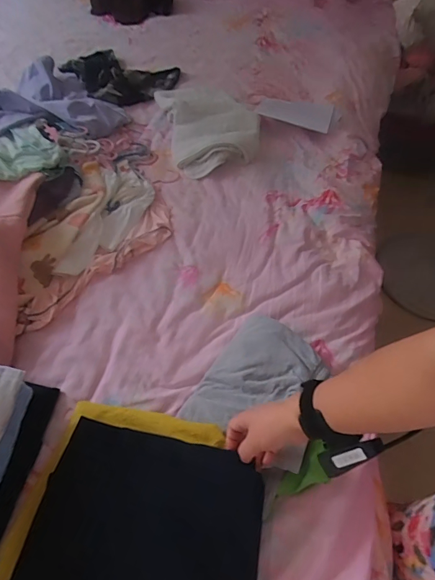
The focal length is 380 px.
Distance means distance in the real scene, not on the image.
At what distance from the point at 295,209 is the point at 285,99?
1.540 feet

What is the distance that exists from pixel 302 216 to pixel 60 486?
0.70 meters

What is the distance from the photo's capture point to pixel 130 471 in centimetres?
53.4

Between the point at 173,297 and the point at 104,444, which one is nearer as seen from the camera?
the point at 104,444

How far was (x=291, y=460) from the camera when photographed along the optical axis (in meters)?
0.56

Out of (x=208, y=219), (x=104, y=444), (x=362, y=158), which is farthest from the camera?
(x=362, y=158)

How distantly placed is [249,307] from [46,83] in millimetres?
822

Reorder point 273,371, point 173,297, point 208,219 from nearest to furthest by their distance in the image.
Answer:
point 273,371, point 173,297, point 208,219

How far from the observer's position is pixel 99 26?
1.23m

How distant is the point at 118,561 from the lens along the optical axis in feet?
1.58

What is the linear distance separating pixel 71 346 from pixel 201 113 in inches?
26.98

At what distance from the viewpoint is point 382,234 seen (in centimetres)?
148.8

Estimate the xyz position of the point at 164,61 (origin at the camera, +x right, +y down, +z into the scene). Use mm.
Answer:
(-167, -717, 1206)

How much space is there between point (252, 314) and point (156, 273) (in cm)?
21.2

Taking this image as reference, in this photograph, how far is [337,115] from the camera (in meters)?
1.08

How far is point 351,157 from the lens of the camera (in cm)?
99.0

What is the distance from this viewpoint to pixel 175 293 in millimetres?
762

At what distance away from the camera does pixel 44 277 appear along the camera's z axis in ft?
2.42

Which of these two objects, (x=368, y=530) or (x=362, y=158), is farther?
(x=362, y=158)

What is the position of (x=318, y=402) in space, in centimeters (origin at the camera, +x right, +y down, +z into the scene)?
(11.3, 12.6, 43.1)

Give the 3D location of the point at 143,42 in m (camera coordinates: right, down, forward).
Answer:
(-0.236, -0.786, 1.222)

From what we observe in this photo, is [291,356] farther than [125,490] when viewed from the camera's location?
Yes

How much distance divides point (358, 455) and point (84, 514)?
35.2 centimetres
